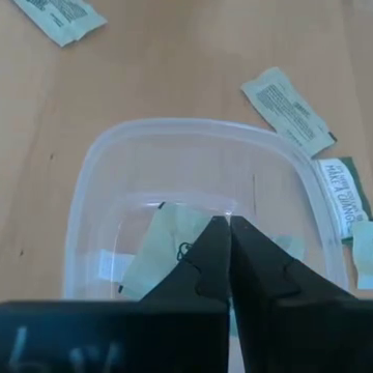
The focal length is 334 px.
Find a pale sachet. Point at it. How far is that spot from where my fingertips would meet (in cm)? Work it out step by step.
Where the fingertips would meet: pixel (224, 242), depth ~ 10.9 cm
Pale sachet: pixel (162, 248), depth ~ 14.7 cm
Forward = object depth - fingertip depth = 14.7 - 10.9 = 3.8 cm
Right of the fingertips ~ -2.4 cm
Down from the fingertips ~ 1.0 cm
Distance = sqrt(forward**2 + right**2 + down**2) = sqrt(3.8**2 + (-2.4)**2 + 1.0**2) = 4.6 cm
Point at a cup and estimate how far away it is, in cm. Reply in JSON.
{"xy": [162, 164], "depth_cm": 17.0}
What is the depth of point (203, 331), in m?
0.034
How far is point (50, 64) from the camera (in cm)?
18.1
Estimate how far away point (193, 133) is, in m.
0.182
